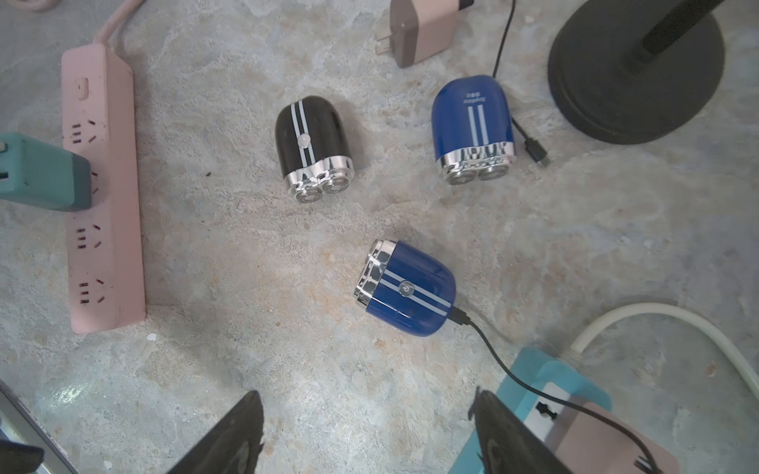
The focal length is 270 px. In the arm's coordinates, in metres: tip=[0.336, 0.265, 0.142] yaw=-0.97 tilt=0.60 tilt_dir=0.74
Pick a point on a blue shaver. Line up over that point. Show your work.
Blue shaver: pixel (404, 292)
Going straight down, the gripper lands at: (383, 338)
Offset right in the picture ≈ 0.016 m
Offset up in the picture ≈ 0.036 m
Picture right, in the arm's axes = (cos(yaw), sin(yaw)) = (cos(-0.97), sin(-0.97)) = (0.565, -0.825)
Picture up, in the arm's axes = (-sin(yaw), cos(yaw)) = (0.825, 0.565)
Move = offset right × picture right + offset up × picture up = 0.016 × (0.565, -0.825) + 0.036 × (0.825, 0.565) = (0.039, 0.007) m
New position = tip + move = (0.336, 0.265) + (0.039, 0.007) = (0.375, 0.272) m
Length of the move = √(0.039² + 0.007²) = 0.040 m
Lined up before the move (within 0.02 m)? 0.040 ≥ 0.02, so no
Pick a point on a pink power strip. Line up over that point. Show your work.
Pink power strip: pixel (104, 239)
Going straight down, the gripper lands at: (383, 338)
Offset right in the picture ≈ -0.228 m
Offset up in the picture ≈ 0.075 m
Picture right, in the arm's axes = (cos(yaw), sin(yaw)) = (cos(-0.97), sin(-0.97)) = (0.565, -0.825)
Picture up, in the arm's axes = (-sin(yaw), cos(yaw)) = (0.825, 0.565)
Move = offset right × picture right + offset up × picture up = -0.228 × (0.565, -0.825) + 0.075 × (0.825, 0.565) = (-0.067, 0.230) m
New position = tip + move = (0.336, 0.265) + (-0.067, 0.230) = (0.269, 0.495) m
Length of the move = √((-0.067)² + 0.230²) = 0.240 m
Lined up before the move (within 0.02 m)? 0.240 ≥ 0.02, so no
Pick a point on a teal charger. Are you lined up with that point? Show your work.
Teal charger: pixel (53, 185)
Going straight down, the gripper lands at: (383, 338)
Offset right in the picture ≈ -0.241 m
Offset up in the picture ≈ 0.108 m
Picture right, in the arm's axes = (cos(yaw), sin(yaw)) = (cos(-0.97), sin(-0.97)) = (0.565, -0.825)
Picture up, in the arm's axes = (-sin(yaw), cos(yaw)) = (0.825, 0.565)
Move = offset right × picture right + offset up × picture up = -0.241 × (0.565, -0.825) + 0.108 × (0.825, 0.565) = (-0.047, 0.260) m
New position = tip + move = (0.336, 0.265) + (-0.047, 0.260) = (0.289, 0.525) m
Length of the move = √((-0.047)² + 0.260²) = 0.264 m
Lined up (within 0.02 m)? 0.264 ≥ 0.02, so no
